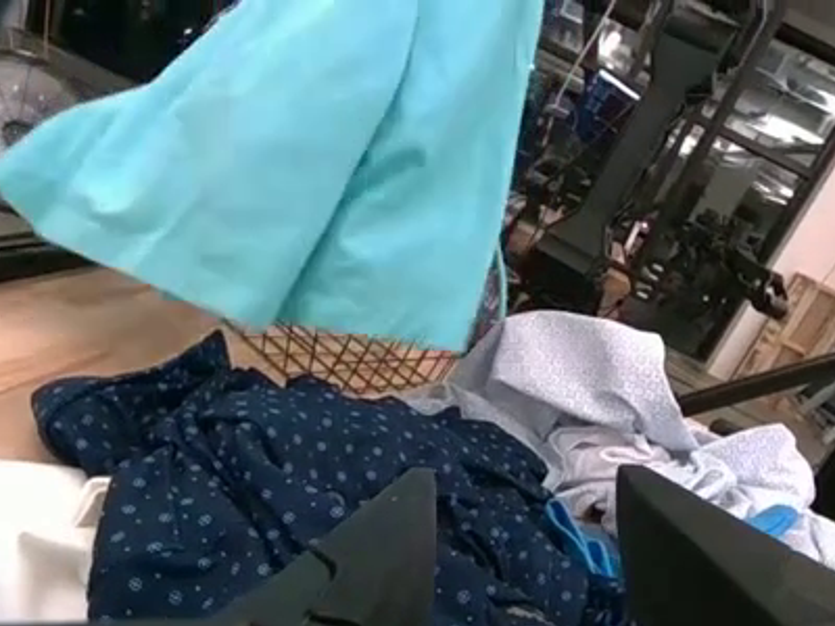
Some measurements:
To center on the dark cloth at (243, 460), the arm must translate left.
In the pointing direction, the distance still to close between the jaws and the dark cloth is 17 centimeters.
